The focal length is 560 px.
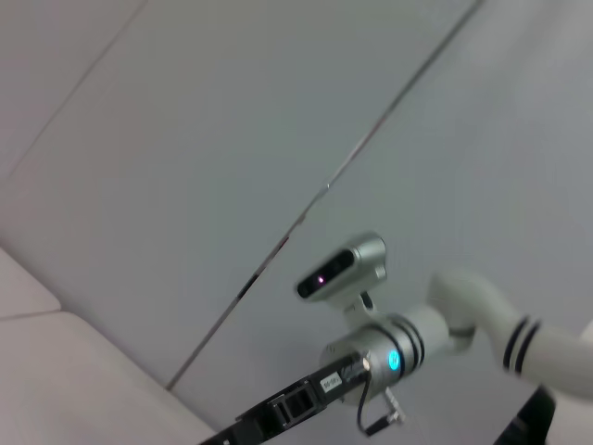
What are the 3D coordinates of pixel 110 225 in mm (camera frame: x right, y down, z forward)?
(-249, 0, 787)

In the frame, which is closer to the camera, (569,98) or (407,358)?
(407,358)

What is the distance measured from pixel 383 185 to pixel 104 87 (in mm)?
411

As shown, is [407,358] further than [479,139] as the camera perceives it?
No

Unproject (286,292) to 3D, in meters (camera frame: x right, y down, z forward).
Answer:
(-0.004, 0.090, 0.755)

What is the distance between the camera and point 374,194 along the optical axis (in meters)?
0.748

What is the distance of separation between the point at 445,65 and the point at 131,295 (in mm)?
522

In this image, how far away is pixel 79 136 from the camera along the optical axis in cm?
79.7

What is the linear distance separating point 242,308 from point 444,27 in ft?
1.503

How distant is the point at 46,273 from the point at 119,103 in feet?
0.849

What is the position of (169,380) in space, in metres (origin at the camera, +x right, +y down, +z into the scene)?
(-0.163, 0.209, 0.765)

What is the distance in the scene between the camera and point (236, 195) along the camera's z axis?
769 millimetres

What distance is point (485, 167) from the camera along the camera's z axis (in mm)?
733

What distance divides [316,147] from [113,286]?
1.109 ft

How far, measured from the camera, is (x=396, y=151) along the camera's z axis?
2.451 ft

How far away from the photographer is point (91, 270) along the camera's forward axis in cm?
78.7

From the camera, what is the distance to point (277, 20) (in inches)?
30.45

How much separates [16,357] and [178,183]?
0.994 ft

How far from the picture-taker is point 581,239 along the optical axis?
71.6 centimetres

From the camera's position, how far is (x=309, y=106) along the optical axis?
0.763 meters

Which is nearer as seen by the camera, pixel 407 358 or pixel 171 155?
pixel 407 358
